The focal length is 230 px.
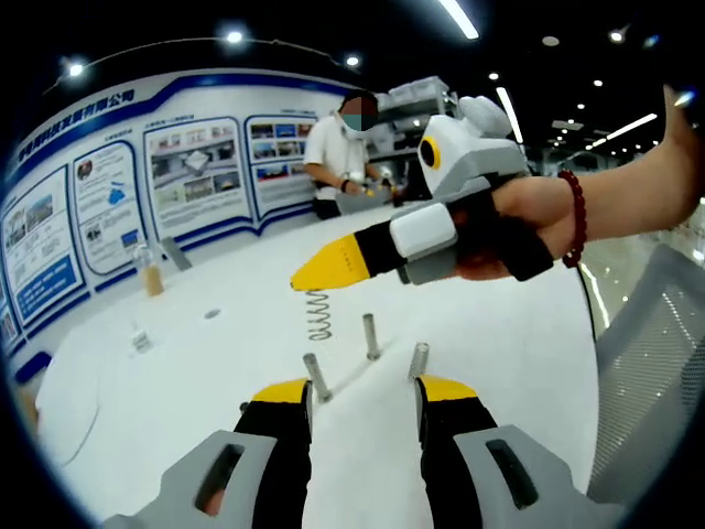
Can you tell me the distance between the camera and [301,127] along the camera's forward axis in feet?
7.409

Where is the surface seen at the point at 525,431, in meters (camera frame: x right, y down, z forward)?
(0.142, 0.137, 0.123)

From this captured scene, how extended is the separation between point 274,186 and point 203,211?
2.615 ft

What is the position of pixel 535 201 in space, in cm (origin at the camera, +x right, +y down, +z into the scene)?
(11.5, -4.5, 11.4)

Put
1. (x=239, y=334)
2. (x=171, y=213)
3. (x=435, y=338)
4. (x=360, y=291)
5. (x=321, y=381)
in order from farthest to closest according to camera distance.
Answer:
1. (x=171, y=213)
2. (x=360, y=291)
3. (x=239, y=334)
4. (x=435, y=338)
5. (x=321, y=381)

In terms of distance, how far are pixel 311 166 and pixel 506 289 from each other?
138.6 cm

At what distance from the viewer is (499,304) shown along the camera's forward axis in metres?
0.310

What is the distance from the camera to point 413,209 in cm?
11.6

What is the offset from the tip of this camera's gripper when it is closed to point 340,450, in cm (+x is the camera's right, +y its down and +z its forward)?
(-1.8, 9.1, 3.6)

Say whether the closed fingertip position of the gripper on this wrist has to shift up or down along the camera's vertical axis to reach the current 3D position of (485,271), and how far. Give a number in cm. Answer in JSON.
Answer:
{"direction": "up", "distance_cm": 5.7}

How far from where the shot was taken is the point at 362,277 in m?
0.122

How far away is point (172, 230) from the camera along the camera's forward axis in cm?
152.1

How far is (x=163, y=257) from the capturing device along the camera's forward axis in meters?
1.503

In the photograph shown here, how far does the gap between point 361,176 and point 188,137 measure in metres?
1.621

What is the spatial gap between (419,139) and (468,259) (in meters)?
2.350

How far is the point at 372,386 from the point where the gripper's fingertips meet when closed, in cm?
12.0

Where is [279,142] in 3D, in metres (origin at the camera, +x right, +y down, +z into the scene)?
(-0.841, -1.352, 2.116)

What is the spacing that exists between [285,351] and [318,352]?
0.047 metres

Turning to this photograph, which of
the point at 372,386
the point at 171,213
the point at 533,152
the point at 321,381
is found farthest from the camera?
the point at 533,152

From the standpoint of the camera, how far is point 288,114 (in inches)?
82.52

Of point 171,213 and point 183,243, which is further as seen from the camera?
point 183,243

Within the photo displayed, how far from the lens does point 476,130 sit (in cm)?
12.7

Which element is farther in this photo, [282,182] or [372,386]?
[282,182]

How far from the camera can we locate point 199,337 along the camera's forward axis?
0.327 m

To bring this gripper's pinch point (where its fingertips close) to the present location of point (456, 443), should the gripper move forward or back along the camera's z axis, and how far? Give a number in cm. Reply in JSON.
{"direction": "back", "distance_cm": 6.6}

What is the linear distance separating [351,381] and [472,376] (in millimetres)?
127

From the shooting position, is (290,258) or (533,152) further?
(533,152)
